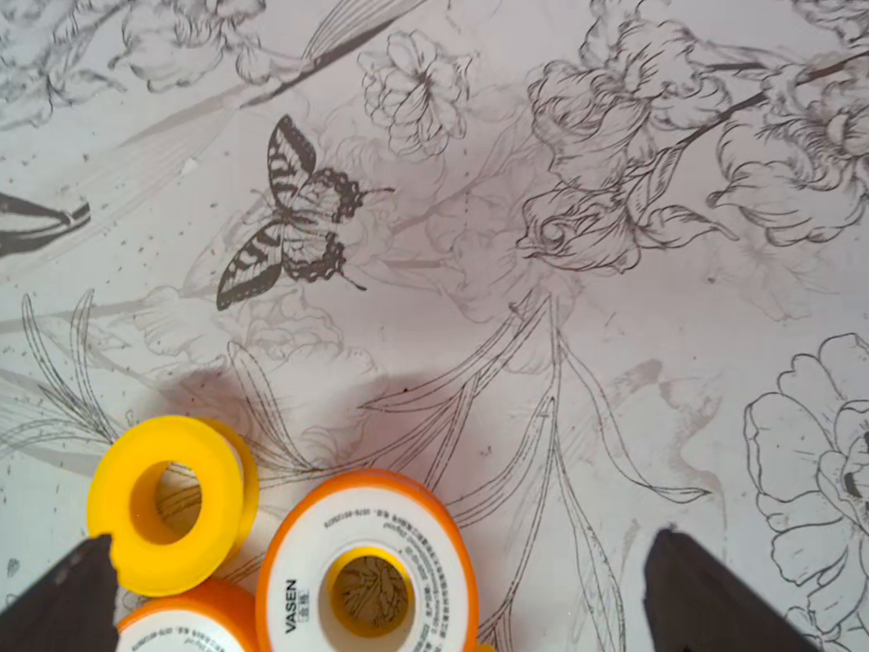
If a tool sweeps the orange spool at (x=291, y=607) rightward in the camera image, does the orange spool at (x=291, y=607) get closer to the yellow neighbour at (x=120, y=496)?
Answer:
no
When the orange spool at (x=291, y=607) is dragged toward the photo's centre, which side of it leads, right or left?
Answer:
right
